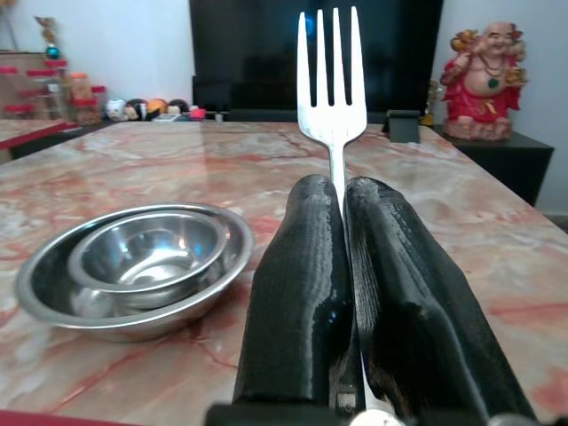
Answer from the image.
> Find the distance between the fork near (333, 120) and the point at (43, 374). Give it in mm. Return JSON.
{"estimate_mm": 234}
> Can you tell me which is farther away, the fork near (333, 120) or the point at (300, 186)? Return JSON.
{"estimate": "fork near (333, 120)"}
> The point at (122, 165): more than 300 mm from the lens or not? Return JSON.
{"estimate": true}
> So which is further, the point at (32, 250) or the point at (335, 79)? Return JSON.
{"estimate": "point at (32, 250)"}
> Work out whether the point at (43, 374) or the point at (327, 138) is the more distant one. Return JSON.
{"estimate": "point at (43, 374)"}
> How far away does the point at (493, 115) sit from the point where this was shot in mm? Return JSON.
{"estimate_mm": 1425}
> I'd like to know the distance between the point at (122, 165) and the point at (32, 250). Give it in mm. Return JSON.
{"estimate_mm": 291}
> What distance separates the point at (300, 186) from the point at (327, 138) in mm? Return JSON.
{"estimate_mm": 28}
